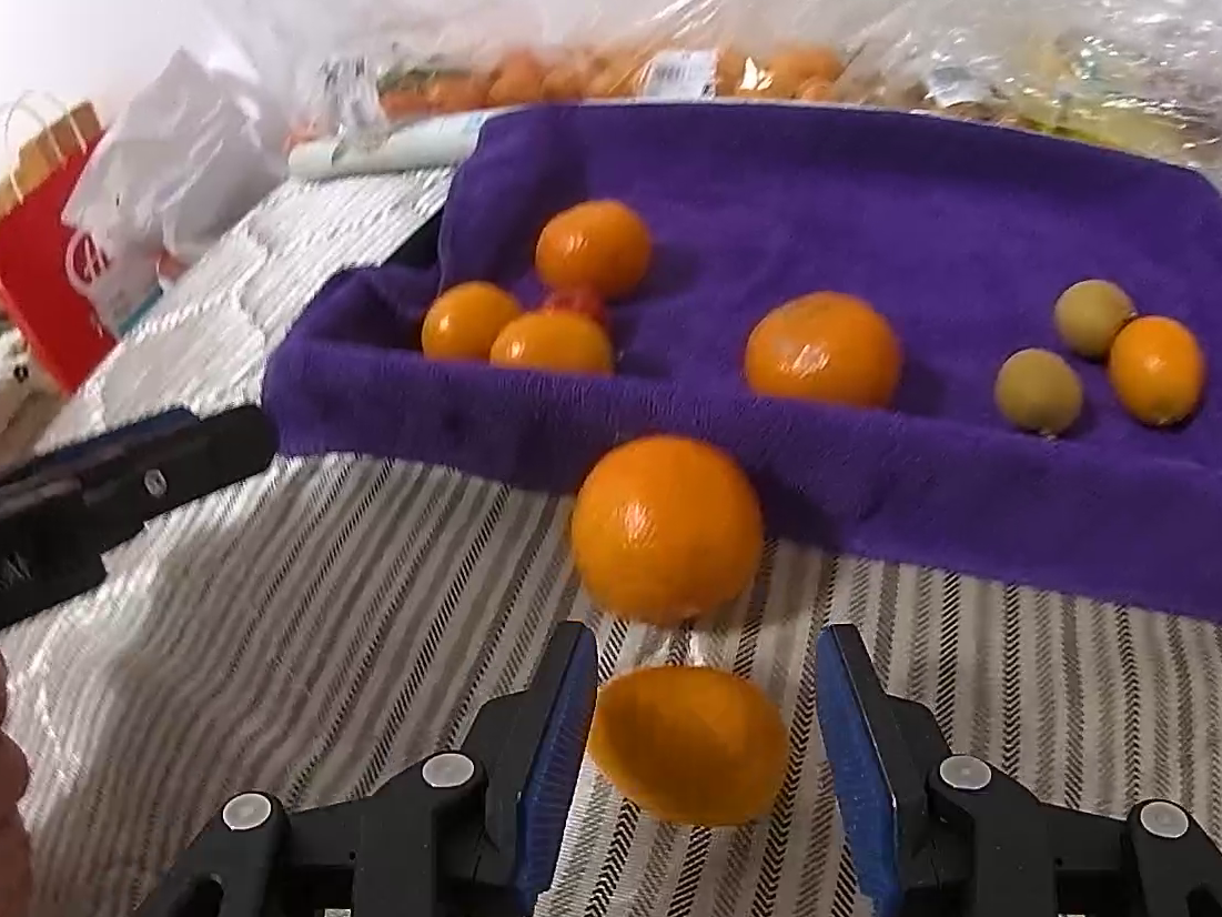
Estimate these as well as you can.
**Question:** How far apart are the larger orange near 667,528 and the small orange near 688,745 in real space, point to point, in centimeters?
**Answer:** 4.3

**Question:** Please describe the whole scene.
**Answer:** A gripper with blue-lined jaws is reaching over a striped fabric surface toward orange fruit. Behind it, a purple cloth holds more fruit. Plastic-wrapped goods lie at the back, with a white plastic bag and a red paper bag to the left.

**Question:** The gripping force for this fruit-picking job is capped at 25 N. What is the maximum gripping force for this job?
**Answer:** 25 N

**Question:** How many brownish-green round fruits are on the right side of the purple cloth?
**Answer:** There are two of them.

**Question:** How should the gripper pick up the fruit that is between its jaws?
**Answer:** Close the jaws slowly and squeeze only gently, so the fruit isn't bruised or crushed.

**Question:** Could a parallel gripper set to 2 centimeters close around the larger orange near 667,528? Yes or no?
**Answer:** no

